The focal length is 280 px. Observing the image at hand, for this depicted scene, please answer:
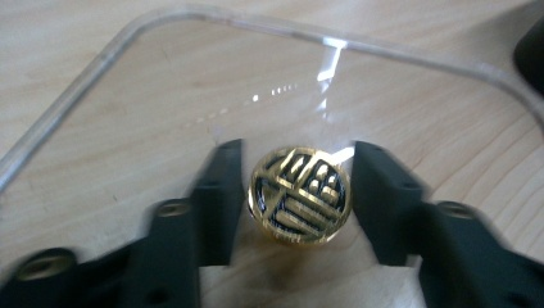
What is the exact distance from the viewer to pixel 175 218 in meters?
0.066

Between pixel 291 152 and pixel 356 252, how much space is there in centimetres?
5.8

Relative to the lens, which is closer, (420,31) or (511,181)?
(511,181)

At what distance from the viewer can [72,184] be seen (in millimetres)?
121

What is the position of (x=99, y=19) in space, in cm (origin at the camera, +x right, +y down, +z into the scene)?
(-11.5, -8.9, 18.3)

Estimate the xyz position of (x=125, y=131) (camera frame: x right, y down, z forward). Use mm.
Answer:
(-72, -11, 137)

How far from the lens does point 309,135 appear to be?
5.52 inches

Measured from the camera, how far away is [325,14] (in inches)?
7.73

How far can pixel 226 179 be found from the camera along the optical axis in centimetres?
7.9

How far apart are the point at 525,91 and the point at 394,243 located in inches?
6.30

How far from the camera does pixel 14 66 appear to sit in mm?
158

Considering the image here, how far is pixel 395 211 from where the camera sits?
0.234 feet

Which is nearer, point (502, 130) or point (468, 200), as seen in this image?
point (468, 200)

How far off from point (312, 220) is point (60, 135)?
13.2 centimetres

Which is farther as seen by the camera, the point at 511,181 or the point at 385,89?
the point at 385,89

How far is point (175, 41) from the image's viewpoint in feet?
0.569

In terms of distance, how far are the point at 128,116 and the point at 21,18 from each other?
0.120m

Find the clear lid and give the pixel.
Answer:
(96, 71)
